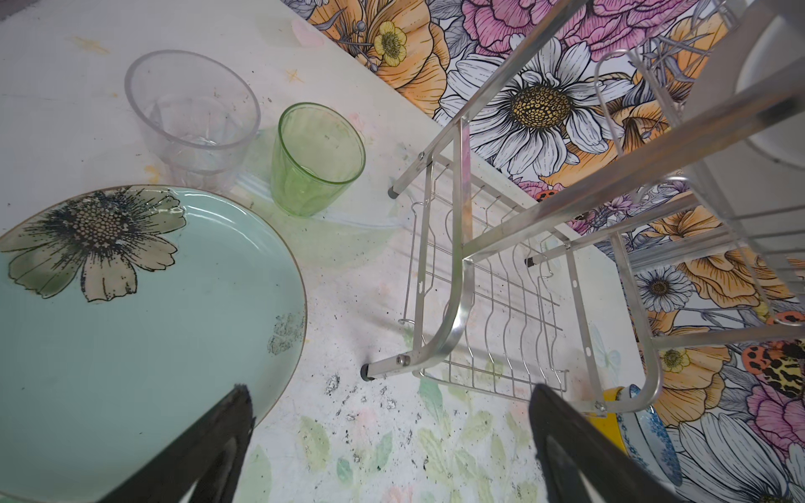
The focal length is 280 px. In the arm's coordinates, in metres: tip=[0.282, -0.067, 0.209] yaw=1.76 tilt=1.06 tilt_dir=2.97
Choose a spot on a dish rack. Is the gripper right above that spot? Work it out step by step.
Dish rack: at (493, 239)
Going straight down, the gripper lands at: (274, 405)
Offset right in the image ≈ 0.093 m
Offset up in the image ≈ 0.091 m
Image right, in the arm's axes = (cos(yaw), sin(yaw)) = (cos(1.76), sin(1.76)) = (-0.188, 0.982)
Image up, in the arm's axes = (-sin(yaw), cos(yaw)) = (-0.982, -0.188)
Move = offset right × image right + offset up × image up = 0.093 × (-0.188, 0.982) + 0.091 × (-0.982, -0.188) = (-0.107, 0.074) m
Goal = tip + move = (0.282, -0.067) + (-0.107, 0.074) = (0.175, 0.007) m
Length of the move = √((-0.107)² + 0.074²) = 0.130 m
Lined up (within 0.02 m)? 0.130 ≥ 0.02, so no
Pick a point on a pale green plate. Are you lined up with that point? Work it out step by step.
Pale green plate: at (155, 308)
Going straight down, the gripper lands at: (274, 405)
Offset right in the image ≈ -0.095 m
Offset up in the image ≈ 0.063 m
Image right, in the arm's axes = (cos(yaw), sin(yaw)) = (cos(1.76), sin(1.76)) = (-0.188, 0.982)
Image up, in the arm's axes = (-sin(yaw), cos(yaw)) = (-0.982, -0.188)
Move = offset right × image right + offset up × image up = -0.095 × (-0.188, 0.982) + 0.063 × (-0.982, -0.188) = (-0.044, -0.105) m
Goal = tip + move = (0.282, -0.067) + (-0.044, -0.105) = (0.238, -0.172) m
Length of the move = √((-0.044)² + (-0.105)²) = 0.114 m
Lined up (within 0.02 m)? 0.114 ≥ 0.02, so no
